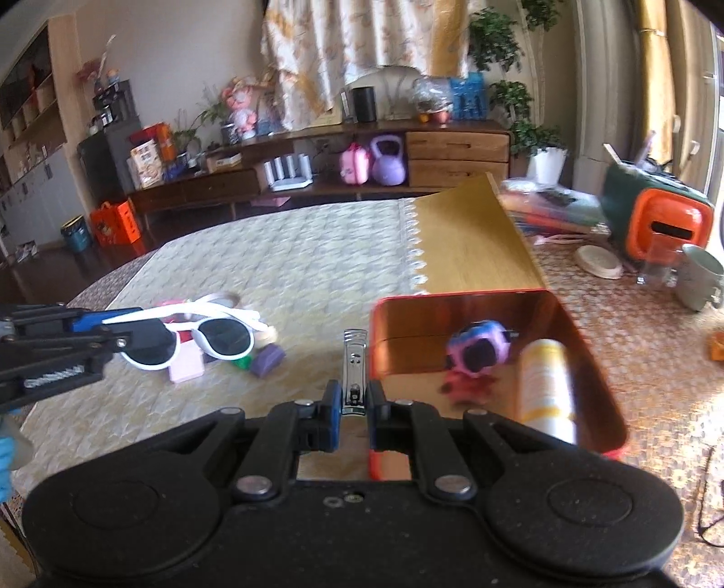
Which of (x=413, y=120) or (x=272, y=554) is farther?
(x=413, y=120)

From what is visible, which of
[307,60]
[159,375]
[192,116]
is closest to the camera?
[159,375]

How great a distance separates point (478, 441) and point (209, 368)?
13.28 inches

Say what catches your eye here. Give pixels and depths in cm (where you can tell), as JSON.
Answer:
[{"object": "small pink-and-blue toy", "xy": [478, 351], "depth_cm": 26.2}, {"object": "pink block", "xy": [186, 369], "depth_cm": 32.8}, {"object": "orange-and-green case", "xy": [657, 222]}, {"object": "pale mug", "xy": [700, 283]}, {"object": "metal nail clipper", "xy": [354, 367], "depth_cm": 14.1}, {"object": "open red tin box", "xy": [584, 353], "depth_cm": 23.6}]

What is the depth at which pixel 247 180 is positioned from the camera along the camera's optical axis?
5.945ft

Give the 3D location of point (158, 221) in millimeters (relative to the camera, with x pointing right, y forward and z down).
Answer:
(-1550, 2213, -571)

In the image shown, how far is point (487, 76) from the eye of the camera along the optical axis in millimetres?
1436

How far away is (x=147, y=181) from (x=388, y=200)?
2.143 meters

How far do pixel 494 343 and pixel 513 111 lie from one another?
5.498 ft

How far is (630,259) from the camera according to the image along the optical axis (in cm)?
40.6

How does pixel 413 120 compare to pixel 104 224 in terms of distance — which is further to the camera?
pixel 104 224

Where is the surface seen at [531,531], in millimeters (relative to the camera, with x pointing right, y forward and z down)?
(27, 39, 37)

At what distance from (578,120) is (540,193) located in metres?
1.289

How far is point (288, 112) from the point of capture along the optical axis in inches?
66.97

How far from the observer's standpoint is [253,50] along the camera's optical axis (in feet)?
5.165

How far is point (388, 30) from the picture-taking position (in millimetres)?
1344

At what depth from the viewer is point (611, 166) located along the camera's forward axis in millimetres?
425

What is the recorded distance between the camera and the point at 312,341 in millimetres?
364
